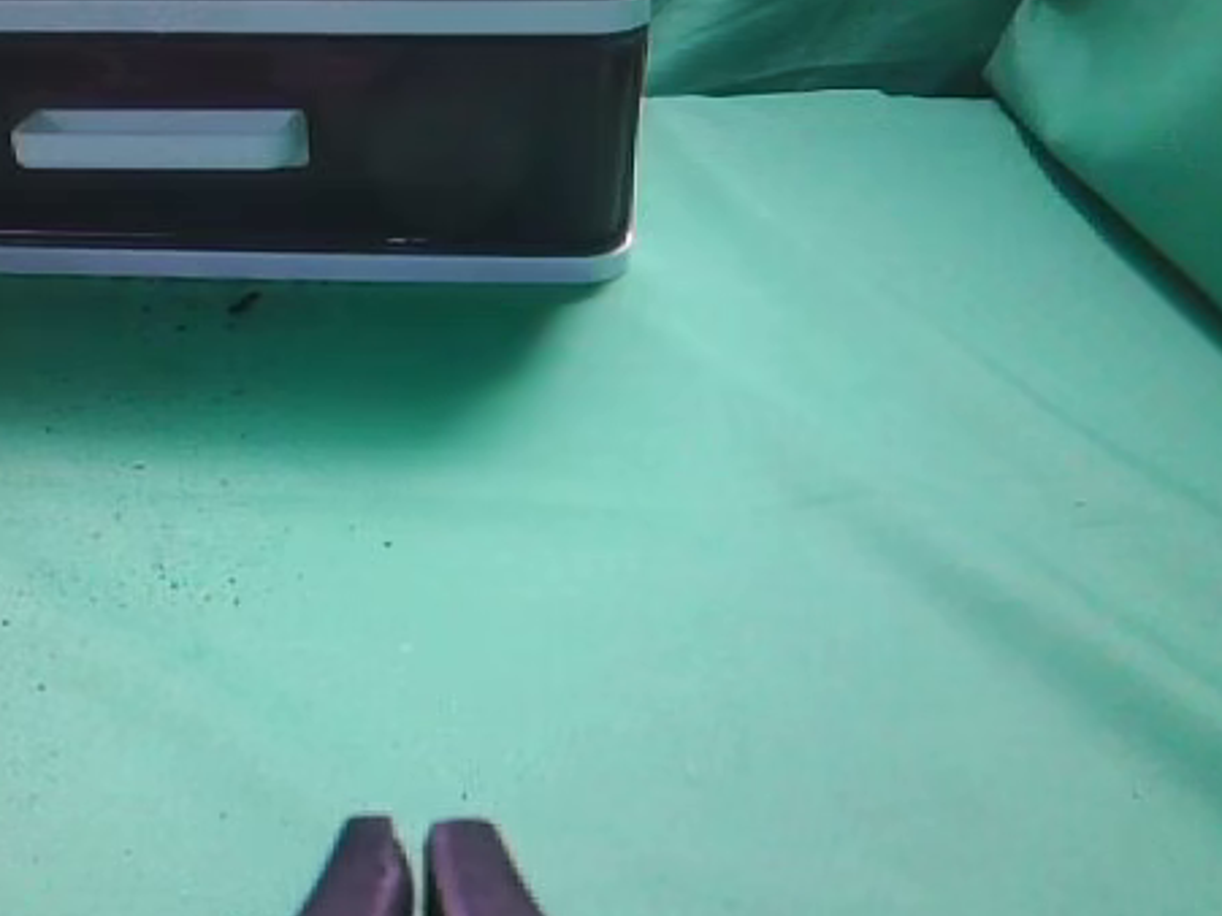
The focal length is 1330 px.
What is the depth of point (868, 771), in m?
0.29
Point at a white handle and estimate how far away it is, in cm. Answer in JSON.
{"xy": [63, 136], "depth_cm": 44.9}
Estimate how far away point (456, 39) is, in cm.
44.2
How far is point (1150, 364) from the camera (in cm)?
42.4
